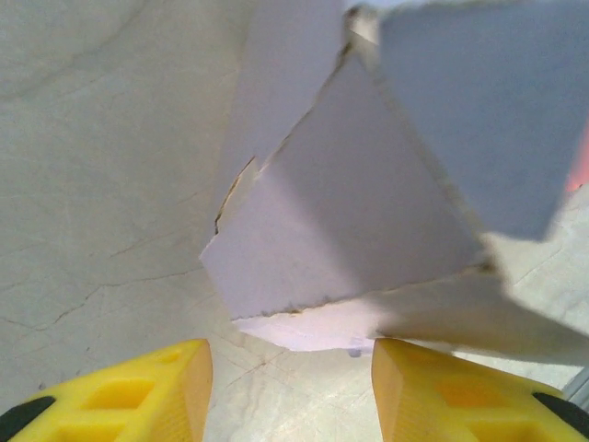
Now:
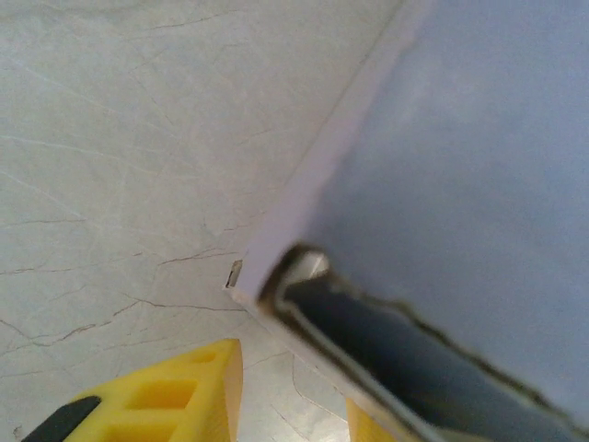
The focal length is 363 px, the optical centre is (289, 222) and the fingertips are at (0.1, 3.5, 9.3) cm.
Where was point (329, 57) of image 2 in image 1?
[195, 83]
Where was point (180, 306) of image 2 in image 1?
[130, 281]
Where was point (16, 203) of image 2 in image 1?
out of view
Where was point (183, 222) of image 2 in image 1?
[117, 225]
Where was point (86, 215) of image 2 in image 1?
[46, 238]
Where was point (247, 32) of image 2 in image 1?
[128, 82]
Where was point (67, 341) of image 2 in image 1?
[58, 323]
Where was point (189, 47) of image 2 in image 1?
[88, 103]
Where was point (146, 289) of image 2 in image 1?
[103, 276]
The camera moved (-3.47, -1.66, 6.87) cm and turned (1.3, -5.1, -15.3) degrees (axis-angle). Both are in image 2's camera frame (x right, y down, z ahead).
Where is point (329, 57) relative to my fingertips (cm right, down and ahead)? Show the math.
Same point in image 1: (195, 83)
Lens distortion: small
Without the rotation = (195, 83) rotated by (-1.3, 5.1, 15.3) degrees = (267, 79)
Parallax in x = 267 - 329 = -62 px
Pixels from centre = 267 - 289 = -22 px
Depth = (focal length * move right - pixels from centre * move ahead) / parallax = (363 * (-3.47) - (-22) * 6.87) / (-62) = (-1259.61 - (-151.14)) / (-62) = -1108.47 / (-62) = 17.9 cm
Right of the camera = (x - centre x) * depth / focal length = (329 - 289) * 17.9 / 363 = 2.0 cm
Down from the camera = (y - centre y) * depth / focal length = (57 - 222) * 17.9 / 363 = -8.1 cm
From the fingertips = (right, down, depth) - fingertips = (2.0, -8.1, 17.9) - (0.1, 3.5, 9.3) = (1.9, -11.6, 8.6) cm
If I closed now, would that point be between the fingertips? no
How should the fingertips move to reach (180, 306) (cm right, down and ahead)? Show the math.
Same point in image 1: (130, 281)
Lens distortion: small
Without the rotation = (130, 281) rotated by (-1.3, 5.1, 15.3) degrees = (156, 249)
Parallax in y = 249 - 306 = -57 px
Pixels from centre = 249 - 222 = 27 px
Depth = (focal length * move down - pixels from centre * move ahead) / parallax = (363 * (-1.66) - 27 * 6.87) / (-57) = (-602.58 - 185.49) / (-57) = -788.07 / (-57) = 13.8 cm
Right of the camera = (x - centre x) * depth / focal length = (180 - 289) * 13.8 / 363 = -4.1 cm
Down from the camera = (y - centre y) * depth / focal length = (306 - 222) * 13.8 / 363 = 3.2 cm
From the fingertips = (right, down, depth) - fingertips = (-4.1, 3.2, 13.8) - (0.1, 3.5, 9.3) = (-4.2, -0.3, 4.5) cm
If I closed now, would that point be between the fingertips? no
